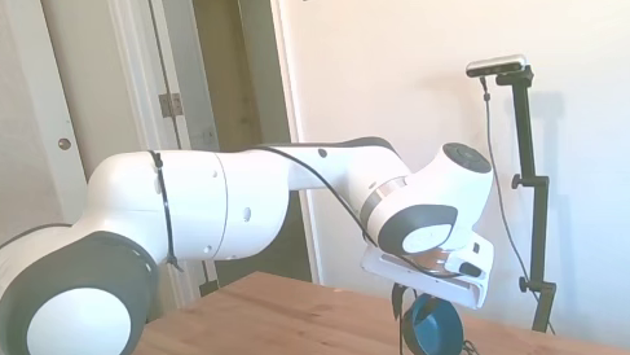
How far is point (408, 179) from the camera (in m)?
0.630
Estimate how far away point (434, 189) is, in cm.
61.9
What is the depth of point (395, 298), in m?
0.836
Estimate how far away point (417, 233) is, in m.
0.616
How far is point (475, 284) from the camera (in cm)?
74.5
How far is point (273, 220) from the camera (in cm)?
49.8
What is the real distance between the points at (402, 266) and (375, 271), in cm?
4.9
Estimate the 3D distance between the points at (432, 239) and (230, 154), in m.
0.277
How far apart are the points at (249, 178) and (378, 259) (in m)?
0.355
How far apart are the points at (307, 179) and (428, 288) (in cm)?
27.9
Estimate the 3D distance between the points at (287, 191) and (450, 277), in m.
0.346
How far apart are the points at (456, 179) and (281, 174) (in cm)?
22.6
